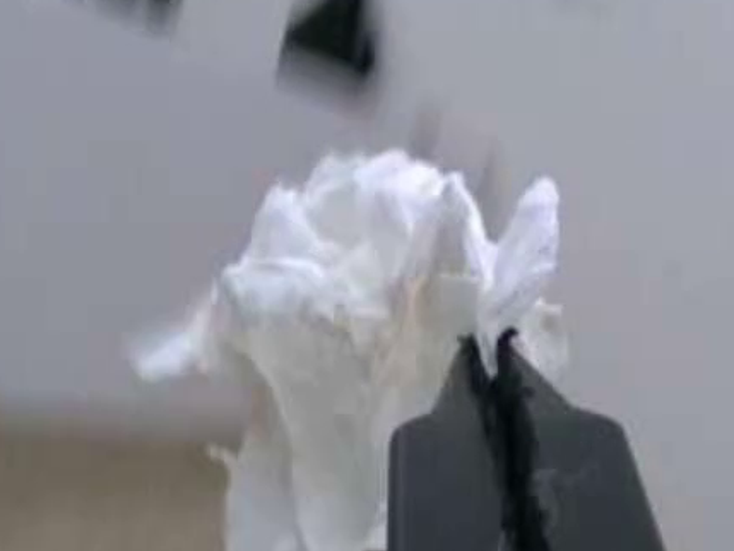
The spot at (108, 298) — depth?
Somewhere near 41.9 inches.
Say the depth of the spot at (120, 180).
The spot at (120, 180) sits about 40.6 inches away.
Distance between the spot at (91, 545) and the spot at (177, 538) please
roughly 4.3 inches
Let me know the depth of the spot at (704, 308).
43.2 inches or so.
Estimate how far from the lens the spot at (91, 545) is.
Maybe 41.4 inches.
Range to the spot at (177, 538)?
It's 43.5 inches away.
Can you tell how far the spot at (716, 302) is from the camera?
42.7 inches from the camera.
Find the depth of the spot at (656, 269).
45.6 inches or so.
